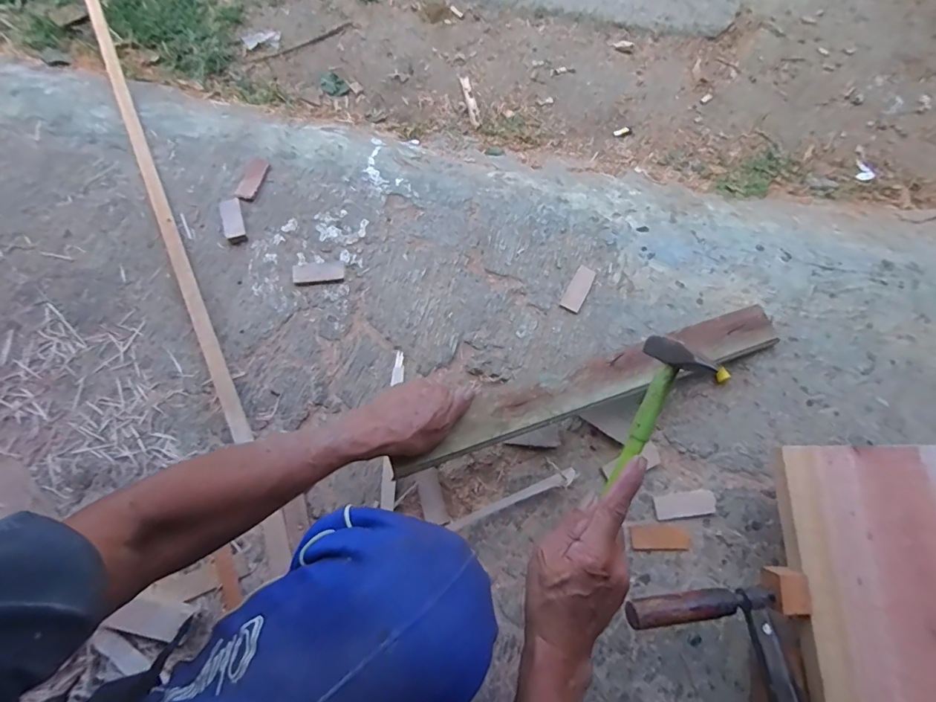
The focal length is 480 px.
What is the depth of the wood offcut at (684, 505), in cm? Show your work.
Opposite edges: (654, 508), (715, 500)
Real size ~ 8.3 cm
Apparent size = sqrt((715 - 654)**2 + (508 - 500)**2) = 62 px
Distance from the camera = focal length * real size / apparent size = 480 * 8.3 / 62 = 64.3 cm
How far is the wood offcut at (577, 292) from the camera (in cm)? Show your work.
Opposite edges: (589, 267), (567, 310)
Real size ~ 7.3 cm
Apparent size = sqrt((589 - 567)**2 + (310 - 267)**2) = 48 px
Distance from the camera = focal length * real size / apparent size = 480 * 7.3 / 48 = 73.0 cm
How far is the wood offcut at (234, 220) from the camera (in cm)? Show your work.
Opposite edges: (228, 199), (236, 243)
Real size ~ 7.0 cm
Apparent size = sqrt((236 - 228)**2 + (243 - 199)**2) = 45 px
Distance from the camera = focal length * real size / apparent size = 480 * 7.0 / 45 = 74.7 cm
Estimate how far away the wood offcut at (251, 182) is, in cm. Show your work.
Opposite edges: (261, 159), (242, 200)
Real size ~ 7.3 cm
Apparent size = sqrt((261 - 242)**2 + (200 - 159)**2) = 45 px
Distance from the camera = focal length * real size / apparent size = 480 * 7.3 / 45 = 77.9 cm
